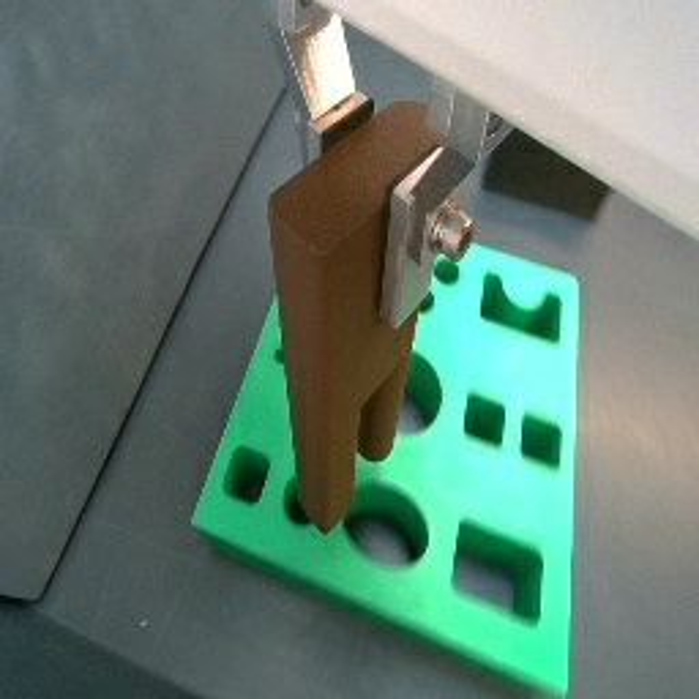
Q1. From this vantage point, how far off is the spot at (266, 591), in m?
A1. 0.295 meters, roughly.

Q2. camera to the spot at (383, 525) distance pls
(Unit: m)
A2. 0.310 meters.

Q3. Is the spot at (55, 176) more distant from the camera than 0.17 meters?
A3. yes

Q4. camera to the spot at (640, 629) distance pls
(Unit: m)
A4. The depth is 0.287 meters.

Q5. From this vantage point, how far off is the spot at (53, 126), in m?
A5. 0.321 meters.

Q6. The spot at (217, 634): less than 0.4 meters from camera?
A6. yes

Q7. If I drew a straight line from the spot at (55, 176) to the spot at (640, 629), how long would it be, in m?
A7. About 0.482 meters, straight-line.

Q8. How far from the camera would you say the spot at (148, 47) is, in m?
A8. Depth: 0.385 meters.

